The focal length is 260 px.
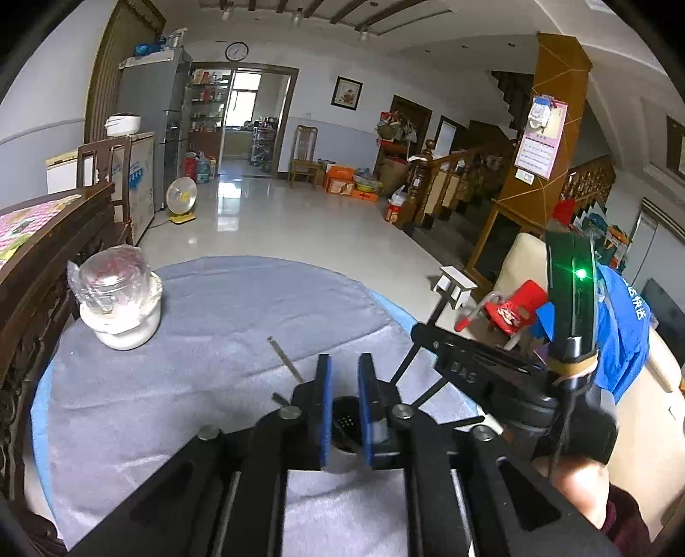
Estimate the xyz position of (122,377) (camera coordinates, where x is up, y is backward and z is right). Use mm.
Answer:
(-141, -312, -367)

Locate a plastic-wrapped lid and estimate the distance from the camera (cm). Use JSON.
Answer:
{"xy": [118, 304], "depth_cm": 30.0}

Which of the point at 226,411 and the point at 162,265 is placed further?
the point at 162,265

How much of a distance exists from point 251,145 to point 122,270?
14.935 feet

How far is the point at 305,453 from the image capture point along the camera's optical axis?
66mm

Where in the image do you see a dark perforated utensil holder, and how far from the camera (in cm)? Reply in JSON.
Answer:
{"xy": [343, 424], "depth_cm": 28.2}

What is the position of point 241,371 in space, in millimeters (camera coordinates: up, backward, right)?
(-131, -411, -168)

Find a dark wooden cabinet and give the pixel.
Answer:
(39, 274)

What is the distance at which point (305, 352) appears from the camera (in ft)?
1.581

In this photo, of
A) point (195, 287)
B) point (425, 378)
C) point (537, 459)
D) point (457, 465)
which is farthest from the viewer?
point (195, 287)

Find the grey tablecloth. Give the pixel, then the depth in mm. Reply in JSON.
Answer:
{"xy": [223, 309], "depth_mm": 519}

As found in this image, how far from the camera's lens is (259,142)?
3.840m

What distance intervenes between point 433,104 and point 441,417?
533.9 cm

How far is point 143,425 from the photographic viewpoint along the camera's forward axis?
27.0cm

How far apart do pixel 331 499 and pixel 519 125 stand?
5.360 m

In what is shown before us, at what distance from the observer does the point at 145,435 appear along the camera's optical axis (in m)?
0.259

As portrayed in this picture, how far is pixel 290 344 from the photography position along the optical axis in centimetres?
48.8

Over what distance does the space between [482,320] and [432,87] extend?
4.450 metres

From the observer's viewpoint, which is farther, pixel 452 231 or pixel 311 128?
pixel 311 128

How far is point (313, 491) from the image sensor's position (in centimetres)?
27.6

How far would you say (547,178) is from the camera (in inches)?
53.28
